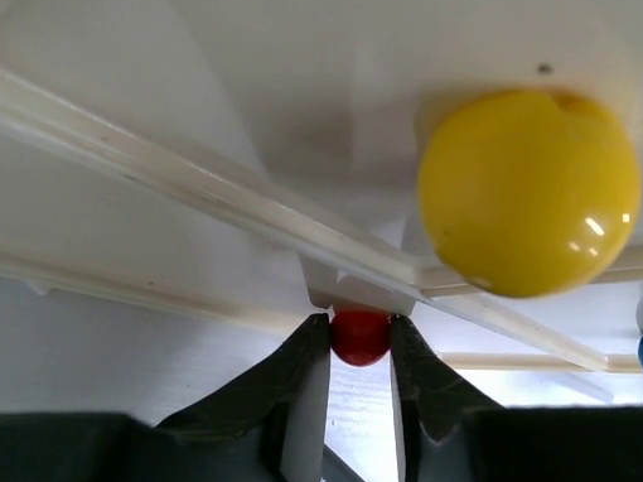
Could you tell me the width of the yellow knob at column 527, row 191? Answer in a sentence.
I'd say 0.8 inches.

